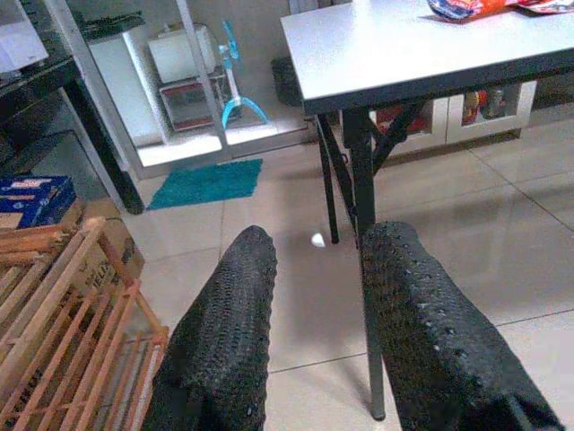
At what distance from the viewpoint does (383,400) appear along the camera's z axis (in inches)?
29.20

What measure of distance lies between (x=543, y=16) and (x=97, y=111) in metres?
1.46

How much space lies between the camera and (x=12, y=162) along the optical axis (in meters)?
1.17

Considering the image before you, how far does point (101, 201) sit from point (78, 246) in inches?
20.34

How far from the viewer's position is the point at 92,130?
1425mm

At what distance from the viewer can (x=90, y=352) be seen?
851 millimetres

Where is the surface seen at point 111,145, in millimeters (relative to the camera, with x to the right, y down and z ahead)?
(-745, -287, 1516)

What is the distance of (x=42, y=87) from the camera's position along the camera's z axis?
1091 mm

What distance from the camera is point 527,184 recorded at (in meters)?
1.36

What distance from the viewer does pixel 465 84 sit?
36.9 centimetres

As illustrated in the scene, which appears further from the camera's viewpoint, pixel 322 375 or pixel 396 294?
pixel 322 375

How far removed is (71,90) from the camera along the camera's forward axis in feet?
4.35

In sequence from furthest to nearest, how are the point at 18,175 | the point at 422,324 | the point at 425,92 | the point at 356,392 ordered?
the point at 18,175
the point at 356,392
the point at 425,92
the point at 422,324

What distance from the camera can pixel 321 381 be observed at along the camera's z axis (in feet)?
2.87

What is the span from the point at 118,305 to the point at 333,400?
1.753 feet

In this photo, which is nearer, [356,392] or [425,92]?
[425,92]

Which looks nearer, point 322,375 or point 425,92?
point 425,92

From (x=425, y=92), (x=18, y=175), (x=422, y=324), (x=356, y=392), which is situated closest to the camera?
(x=422, y=324)

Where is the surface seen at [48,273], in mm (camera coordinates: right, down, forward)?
(-415, 103, 622)

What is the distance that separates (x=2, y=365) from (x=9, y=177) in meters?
0.78

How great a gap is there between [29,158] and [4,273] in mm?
700

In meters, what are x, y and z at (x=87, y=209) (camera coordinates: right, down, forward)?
(-0.627, -0.012, 1.122)

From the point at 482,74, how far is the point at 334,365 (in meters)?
0.75
